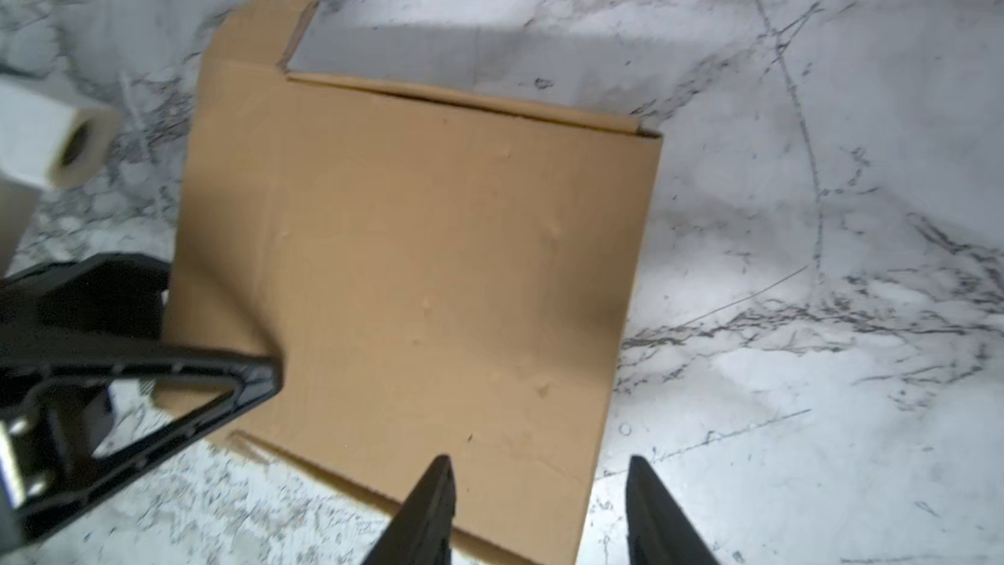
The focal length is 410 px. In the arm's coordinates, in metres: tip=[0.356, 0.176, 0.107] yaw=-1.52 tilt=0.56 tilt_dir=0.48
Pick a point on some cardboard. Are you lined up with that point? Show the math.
Cardboard: at (412, 228)
Where the gripper would land: (581, 417)
Error right in the picture ~ -0.064 m
Error up in the picture ~ 0.061 m
Picture right, in the arm's axes = (cos(yaw), sin(yaw)) = (cos(-1.52), sin(-1.52)) = (0.051, -0.999)
Picture up, in the arm's axes = (-sin(yaw), cos(yaw)) = (0.999, 0.051)
Move = error right * picture right + error up * picture up = -0.064 * (0.051, -0.999) + 0.061 * (0.999, 0.051) = (0.058, 0.067) m
Target = tip + move = (0.356, 0.176) + (0.058, 0.067) = (0.414, 0.243) m
Length of the move = sqrt(0.058**2 + 0.067**2) = 0.089 m
Lined up (within 0.02 m)? 0.089 >= 0.02, so no
